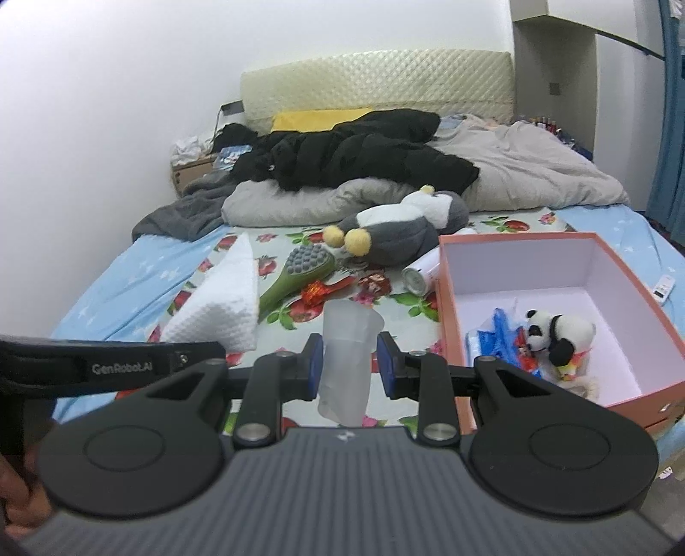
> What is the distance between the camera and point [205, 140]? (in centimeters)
Somewhere near 184.5cm.
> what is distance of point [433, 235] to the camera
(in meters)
Approximately 0.624m.
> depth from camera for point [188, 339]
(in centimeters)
I'd say 18.1cm.
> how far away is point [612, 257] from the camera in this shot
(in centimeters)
Somewhere near 38.3cm.
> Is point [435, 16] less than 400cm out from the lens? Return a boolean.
True
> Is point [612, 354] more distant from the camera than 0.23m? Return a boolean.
True
